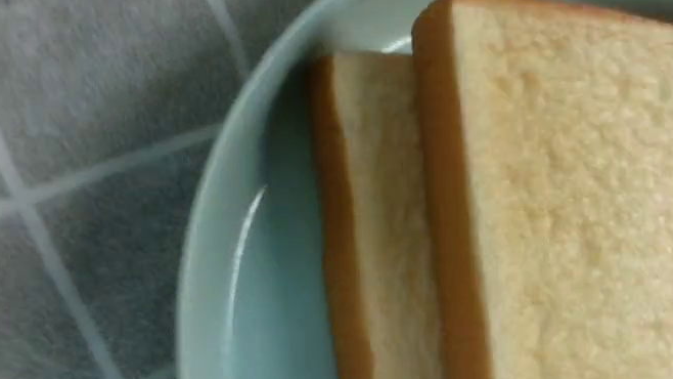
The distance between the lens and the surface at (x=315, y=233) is 188 millimeters.
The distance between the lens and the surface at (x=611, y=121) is 190 millimeters.
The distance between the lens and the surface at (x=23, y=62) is 176 millimeters.
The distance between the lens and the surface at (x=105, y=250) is 176 millimeters.
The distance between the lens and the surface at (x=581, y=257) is 181 millimeters.
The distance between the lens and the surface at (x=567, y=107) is 186 millimeters.
